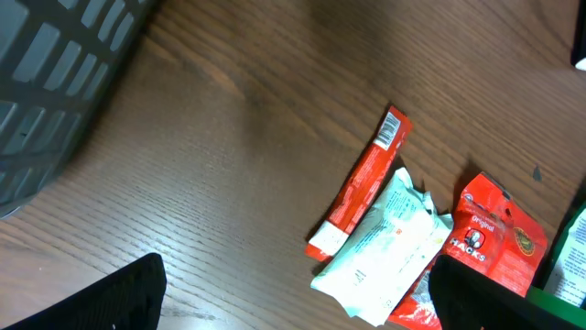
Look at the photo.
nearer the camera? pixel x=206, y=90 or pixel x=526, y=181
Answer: Pixel x=206, y=90
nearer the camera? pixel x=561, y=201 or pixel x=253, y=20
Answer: Pixel x=253, y=20
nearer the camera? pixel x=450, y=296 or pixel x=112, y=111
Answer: Pixel x=450, y=296
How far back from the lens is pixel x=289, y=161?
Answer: Approximately 26.6 centimetres
